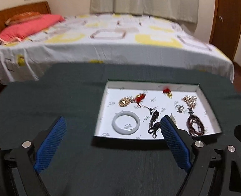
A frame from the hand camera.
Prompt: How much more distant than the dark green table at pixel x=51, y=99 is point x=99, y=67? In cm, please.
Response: 19.0cm

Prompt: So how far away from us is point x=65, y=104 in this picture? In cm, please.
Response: 36.5cm

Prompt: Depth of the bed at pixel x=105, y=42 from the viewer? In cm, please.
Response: 59.8cm

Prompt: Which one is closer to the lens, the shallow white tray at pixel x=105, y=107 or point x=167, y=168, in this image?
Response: point x=167, y=168

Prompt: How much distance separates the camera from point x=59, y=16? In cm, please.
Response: 126.4cm

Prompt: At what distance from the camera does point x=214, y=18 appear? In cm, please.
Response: 142.2cm

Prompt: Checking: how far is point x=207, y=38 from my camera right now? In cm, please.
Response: 169.6cm

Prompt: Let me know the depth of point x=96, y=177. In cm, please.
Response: 21.9cm

